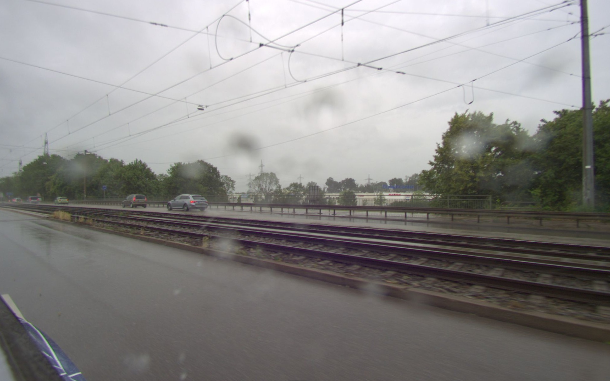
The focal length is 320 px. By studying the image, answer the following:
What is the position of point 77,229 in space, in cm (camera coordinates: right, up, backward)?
(-992, -172, -1414)

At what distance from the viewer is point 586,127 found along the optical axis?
1709cm

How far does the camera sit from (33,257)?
818cm

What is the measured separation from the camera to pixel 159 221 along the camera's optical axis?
58.2 feet

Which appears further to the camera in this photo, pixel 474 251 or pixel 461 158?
pixel 461 158

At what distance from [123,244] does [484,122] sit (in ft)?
83.9

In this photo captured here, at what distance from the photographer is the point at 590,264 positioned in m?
6.06

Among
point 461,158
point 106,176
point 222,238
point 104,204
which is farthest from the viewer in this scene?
point 106,176

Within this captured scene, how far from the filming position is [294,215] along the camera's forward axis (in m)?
20.7

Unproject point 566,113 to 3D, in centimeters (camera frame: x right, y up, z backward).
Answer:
(1959, 544, -2333)

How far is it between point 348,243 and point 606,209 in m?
16.7

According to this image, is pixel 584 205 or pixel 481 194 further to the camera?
pixel 481 194

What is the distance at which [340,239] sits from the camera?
9712 mm

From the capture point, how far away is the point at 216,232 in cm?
1157

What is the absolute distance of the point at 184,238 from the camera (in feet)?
33.1

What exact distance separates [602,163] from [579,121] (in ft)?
16.3

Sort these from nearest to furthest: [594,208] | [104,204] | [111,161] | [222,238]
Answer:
[222,238] → [594,208] → [104,204] → [111,161]

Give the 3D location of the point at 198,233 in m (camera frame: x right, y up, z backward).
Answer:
(-3.95, -1.65, -12.31)

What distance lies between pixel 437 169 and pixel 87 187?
258ft

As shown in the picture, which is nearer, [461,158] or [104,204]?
[461,158]

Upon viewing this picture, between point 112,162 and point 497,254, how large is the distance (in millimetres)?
89784

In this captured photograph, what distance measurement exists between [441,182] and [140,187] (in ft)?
204

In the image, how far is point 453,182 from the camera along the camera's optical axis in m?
24.4
